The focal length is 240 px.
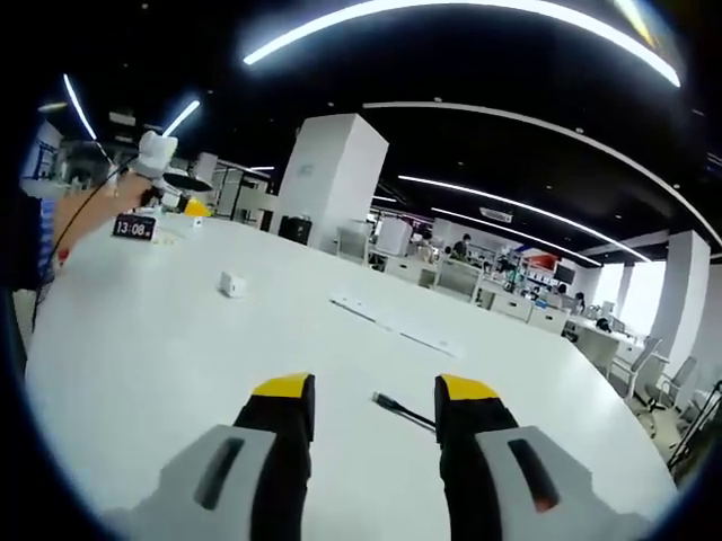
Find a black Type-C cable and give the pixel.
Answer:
(398,408)

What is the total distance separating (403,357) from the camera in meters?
0.35

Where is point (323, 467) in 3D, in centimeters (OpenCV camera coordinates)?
(-3.7, 14.0, 12.8)

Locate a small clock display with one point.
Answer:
(133, 227)

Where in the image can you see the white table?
(169,360)

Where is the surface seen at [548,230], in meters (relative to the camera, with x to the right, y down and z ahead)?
(3.840, -0.966, 4.149)

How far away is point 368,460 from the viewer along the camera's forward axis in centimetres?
14.5

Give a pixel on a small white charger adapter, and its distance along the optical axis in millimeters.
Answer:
[232, 285], 364 millimeters

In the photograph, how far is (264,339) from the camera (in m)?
0.28

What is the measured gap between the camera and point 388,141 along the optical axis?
3711 mm

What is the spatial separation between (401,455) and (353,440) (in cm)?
4.3

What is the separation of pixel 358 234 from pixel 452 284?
123.8cm

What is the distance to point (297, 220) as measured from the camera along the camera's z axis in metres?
2.88

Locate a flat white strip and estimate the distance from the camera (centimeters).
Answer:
(394, 320), 50.9 centimeters

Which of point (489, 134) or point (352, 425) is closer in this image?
point (352, 425)

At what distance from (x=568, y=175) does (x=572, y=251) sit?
8.427ft

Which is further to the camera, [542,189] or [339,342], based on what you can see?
[542,189]

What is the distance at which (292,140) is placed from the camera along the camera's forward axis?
3.50 meters

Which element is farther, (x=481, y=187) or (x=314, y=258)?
(x=481, y=187)

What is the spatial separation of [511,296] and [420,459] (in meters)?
2.25

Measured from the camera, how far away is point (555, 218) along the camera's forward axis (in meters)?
3.90

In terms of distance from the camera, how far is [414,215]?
488.8 cm
